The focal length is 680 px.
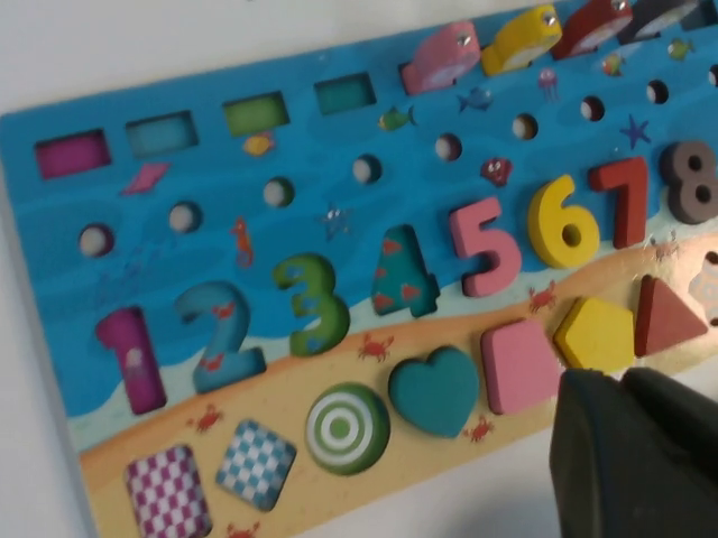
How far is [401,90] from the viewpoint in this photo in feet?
0.939

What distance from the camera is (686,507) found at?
2.74 inches

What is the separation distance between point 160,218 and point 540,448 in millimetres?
180

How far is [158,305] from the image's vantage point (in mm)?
250

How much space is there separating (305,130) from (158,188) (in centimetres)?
6.2

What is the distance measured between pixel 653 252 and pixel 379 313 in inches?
5.30

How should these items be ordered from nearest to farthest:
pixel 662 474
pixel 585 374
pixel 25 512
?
pixel 662 474, pixel 585 374, pixel 25 512

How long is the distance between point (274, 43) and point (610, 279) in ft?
0.585

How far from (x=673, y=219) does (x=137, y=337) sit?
0.241 metres

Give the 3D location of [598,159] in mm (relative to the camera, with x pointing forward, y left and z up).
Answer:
(309, -107, 52)

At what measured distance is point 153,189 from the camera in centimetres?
25.4

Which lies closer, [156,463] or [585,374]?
[585,374]

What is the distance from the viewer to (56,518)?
0.242 m

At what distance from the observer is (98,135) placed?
0.836 ft

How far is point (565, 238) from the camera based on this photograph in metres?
0.300

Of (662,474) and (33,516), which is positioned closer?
(662,474)

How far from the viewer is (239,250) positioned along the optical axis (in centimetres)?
26.0

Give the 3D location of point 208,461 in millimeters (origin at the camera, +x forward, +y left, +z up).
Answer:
(251, 56, -68)

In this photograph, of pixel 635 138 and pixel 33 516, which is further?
pixel 635 138

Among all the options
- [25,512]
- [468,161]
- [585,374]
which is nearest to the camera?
[585,374]

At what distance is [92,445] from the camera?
0.794 ft

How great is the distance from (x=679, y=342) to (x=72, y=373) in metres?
0.254

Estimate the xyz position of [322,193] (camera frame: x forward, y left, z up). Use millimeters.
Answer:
(272, 15, 33)
